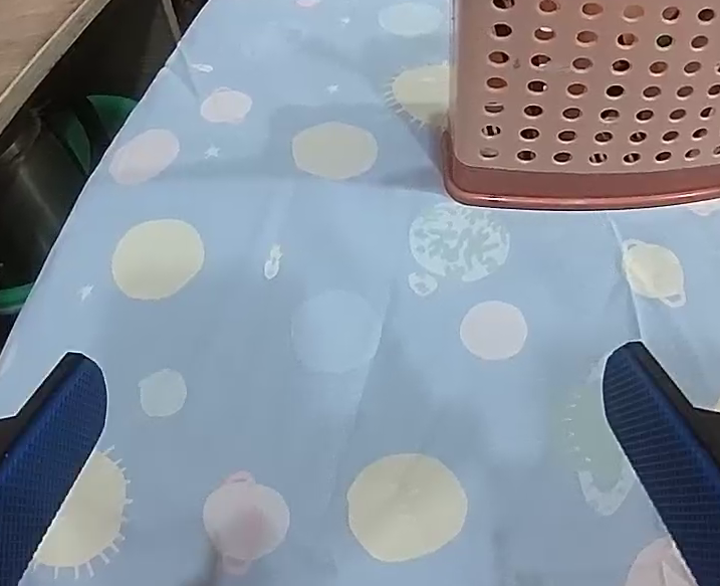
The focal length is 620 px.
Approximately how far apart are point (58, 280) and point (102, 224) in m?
0.043

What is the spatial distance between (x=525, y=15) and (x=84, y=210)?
269 millimetres

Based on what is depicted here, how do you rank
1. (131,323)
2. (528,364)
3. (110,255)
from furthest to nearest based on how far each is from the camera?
(110,255), (131,323), (528,364)

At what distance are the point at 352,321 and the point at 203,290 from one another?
0.078 metres

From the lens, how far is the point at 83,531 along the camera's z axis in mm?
236

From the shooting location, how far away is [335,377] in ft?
0.893

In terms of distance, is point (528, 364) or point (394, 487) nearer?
point (394, 487)

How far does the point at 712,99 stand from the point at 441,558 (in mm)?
242

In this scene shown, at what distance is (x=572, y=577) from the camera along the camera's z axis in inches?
8.38

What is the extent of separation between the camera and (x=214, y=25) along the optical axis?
17.66 inches

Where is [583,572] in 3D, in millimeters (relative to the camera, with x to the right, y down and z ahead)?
(85, 113, 213)

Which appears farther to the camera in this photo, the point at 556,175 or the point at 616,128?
the point at 556,175

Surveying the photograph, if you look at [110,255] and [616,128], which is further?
[110,255]

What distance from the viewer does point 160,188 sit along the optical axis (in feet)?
1.129

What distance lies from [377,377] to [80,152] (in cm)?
55.3

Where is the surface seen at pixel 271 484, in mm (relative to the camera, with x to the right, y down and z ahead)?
(-36, 81, 246)

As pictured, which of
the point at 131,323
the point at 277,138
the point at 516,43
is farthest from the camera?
the point at 277,138

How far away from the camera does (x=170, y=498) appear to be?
9.62 inches

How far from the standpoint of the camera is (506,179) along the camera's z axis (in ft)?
1.013

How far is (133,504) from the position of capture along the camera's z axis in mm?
243

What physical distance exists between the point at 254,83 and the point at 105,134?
372 mm

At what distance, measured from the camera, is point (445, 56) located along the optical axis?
399 millimetres

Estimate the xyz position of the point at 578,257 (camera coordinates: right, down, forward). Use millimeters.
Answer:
(109, -15, 295)
